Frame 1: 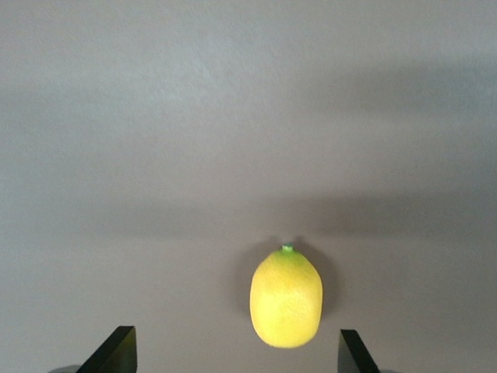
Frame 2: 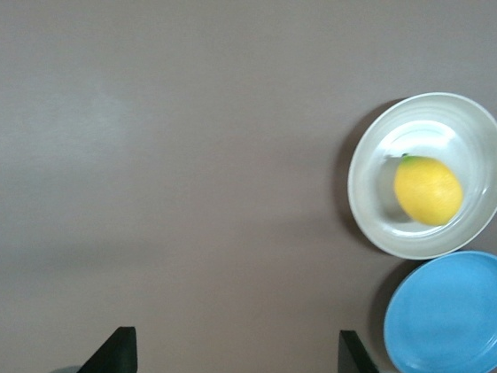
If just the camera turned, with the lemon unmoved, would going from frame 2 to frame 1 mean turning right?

yes

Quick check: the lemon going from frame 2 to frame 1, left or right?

left

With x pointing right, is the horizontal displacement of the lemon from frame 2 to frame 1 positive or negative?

negative

